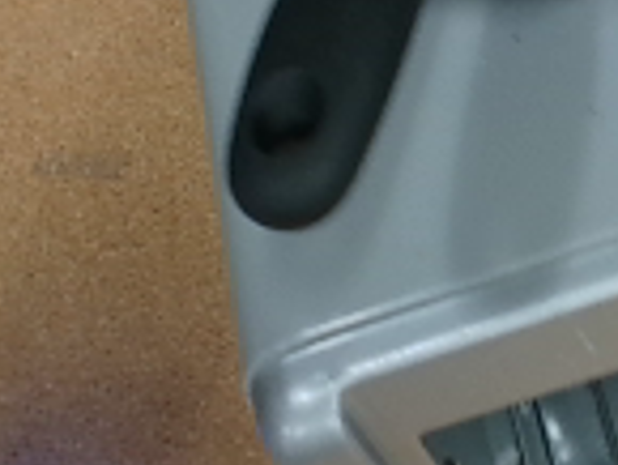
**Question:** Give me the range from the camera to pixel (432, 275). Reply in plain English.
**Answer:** Around 0.249 m.

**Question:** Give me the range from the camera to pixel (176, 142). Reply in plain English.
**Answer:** Around 0.594 m.

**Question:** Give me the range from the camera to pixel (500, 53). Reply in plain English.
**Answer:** Around 0.259 m.

